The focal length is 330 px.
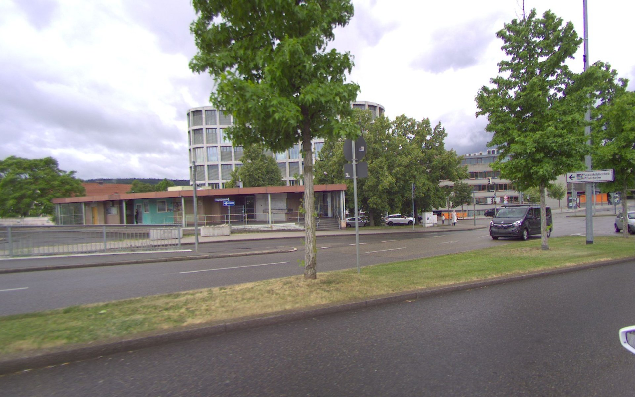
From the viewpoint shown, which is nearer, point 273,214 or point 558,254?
point 558,254

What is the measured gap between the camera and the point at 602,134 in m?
15.0

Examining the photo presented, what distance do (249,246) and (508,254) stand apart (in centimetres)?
1045

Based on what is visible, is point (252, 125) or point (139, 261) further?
point (139, 261)

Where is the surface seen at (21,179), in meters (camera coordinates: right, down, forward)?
(-35.48, -2.50, 38.63)

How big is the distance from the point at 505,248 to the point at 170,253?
38.2 ft

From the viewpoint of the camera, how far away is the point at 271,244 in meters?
15.8

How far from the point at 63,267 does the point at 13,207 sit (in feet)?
153

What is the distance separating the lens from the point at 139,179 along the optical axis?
242 ft

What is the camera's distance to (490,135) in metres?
11.2

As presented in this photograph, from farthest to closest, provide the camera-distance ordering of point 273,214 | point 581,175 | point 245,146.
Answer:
point 273,214 > point 581,175 > point 245,146

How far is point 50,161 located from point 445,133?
5097 cm

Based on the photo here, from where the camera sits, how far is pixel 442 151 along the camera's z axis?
34.2 meters

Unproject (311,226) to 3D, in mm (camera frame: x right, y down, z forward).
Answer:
(-147, 430, 5763)

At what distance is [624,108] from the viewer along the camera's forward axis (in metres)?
14.2

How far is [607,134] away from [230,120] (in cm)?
1803

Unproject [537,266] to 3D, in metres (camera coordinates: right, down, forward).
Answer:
(4.96, 1.43, 7.41)

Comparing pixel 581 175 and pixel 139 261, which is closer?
pixel 139 261

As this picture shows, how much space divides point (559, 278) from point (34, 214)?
51.4m

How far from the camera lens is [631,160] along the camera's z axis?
13868 mm

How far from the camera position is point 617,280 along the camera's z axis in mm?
6524

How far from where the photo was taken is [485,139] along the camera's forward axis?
11.3 meters

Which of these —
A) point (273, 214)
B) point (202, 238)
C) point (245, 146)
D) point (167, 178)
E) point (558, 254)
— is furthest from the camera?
point (167, 178)
